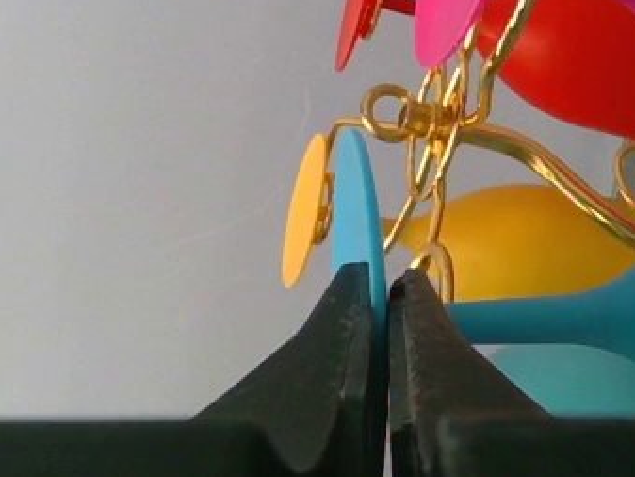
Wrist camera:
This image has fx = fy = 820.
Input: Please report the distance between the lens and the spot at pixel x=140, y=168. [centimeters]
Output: It's 76 centimeters away.
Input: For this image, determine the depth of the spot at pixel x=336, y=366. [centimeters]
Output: The camera is 9 centimeters from the spot at pixel x=336, y=366.
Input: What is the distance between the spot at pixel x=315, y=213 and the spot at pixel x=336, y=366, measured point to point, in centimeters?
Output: About 27 centimeters apart.
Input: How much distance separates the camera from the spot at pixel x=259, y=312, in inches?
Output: It's about 31 inches away.
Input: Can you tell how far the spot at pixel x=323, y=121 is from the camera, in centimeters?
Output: Roughly 79 centimeters from the viewpoint.
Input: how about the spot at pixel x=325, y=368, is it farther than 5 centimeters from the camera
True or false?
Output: true
